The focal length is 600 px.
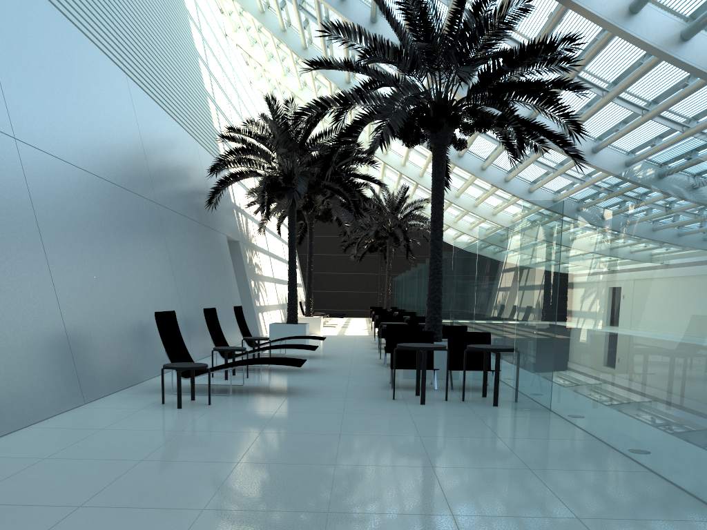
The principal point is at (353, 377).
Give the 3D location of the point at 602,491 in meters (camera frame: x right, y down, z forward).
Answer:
(1.87, 0.86, 4.51)

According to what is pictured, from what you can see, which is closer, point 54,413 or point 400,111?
point 54,413

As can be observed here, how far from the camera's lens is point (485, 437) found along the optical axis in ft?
20.4

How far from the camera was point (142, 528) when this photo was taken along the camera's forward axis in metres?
3.64

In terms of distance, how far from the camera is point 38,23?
8.41 m

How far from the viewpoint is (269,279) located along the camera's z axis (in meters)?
25.6

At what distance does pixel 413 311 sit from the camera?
968 inches

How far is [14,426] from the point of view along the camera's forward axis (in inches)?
238

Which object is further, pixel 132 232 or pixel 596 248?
pixel 132 232

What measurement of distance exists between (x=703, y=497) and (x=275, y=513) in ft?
9.99

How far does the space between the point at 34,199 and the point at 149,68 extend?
7.95 metres

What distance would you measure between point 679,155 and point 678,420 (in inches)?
82.2

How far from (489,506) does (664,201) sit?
9.73ft

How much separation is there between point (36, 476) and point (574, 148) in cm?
986

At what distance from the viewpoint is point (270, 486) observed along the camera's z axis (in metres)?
4.49

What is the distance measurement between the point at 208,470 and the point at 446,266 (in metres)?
12.3

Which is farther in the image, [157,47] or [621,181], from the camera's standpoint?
[157,47]

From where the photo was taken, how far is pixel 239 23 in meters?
26.9

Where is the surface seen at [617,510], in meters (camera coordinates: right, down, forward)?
(1.80, 0.91, 4.11)

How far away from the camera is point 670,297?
4.83m

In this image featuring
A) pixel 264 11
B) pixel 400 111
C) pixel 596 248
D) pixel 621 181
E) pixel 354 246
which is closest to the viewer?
pixel 621 181

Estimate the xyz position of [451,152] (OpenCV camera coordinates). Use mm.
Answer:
(3560, -8114, 21783)

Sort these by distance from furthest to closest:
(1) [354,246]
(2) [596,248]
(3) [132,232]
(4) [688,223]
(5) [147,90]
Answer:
(1) [354,246]
(5) [147,90]
(3) [132,232]
(2) [596,248]
(4) [688,223]
